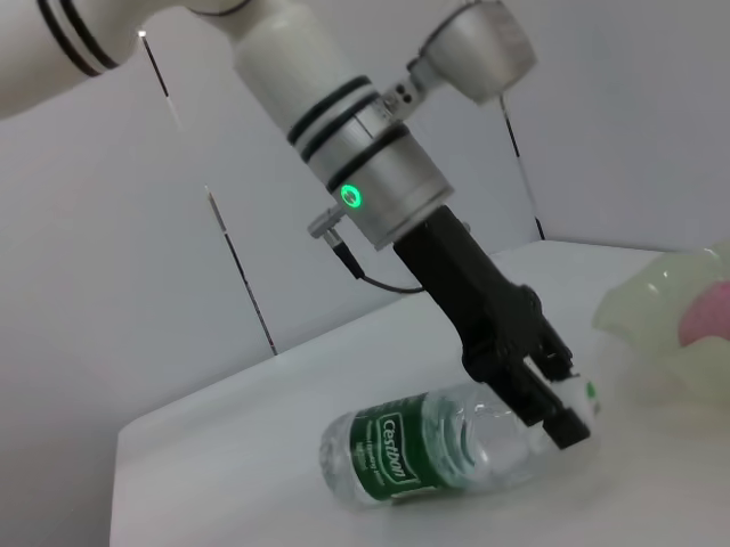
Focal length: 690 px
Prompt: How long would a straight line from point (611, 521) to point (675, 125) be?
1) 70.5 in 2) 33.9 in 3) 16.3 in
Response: 3) 16.3 in

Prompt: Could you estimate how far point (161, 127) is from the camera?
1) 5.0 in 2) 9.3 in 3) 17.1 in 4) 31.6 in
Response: 4) 31.6 in

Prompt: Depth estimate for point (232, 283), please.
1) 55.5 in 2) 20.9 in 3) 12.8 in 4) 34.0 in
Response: 4) 34.0 in

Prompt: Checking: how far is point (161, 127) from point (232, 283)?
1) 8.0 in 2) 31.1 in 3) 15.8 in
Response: 1) 8.0 in

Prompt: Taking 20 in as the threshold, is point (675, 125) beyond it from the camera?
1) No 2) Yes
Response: 2) Yes

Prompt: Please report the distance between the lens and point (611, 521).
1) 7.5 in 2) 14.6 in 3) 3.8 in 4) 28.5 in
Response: 2) 14.6 in

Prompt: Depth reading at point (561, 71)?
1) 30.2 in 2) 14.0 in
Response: 1) 30.2 in

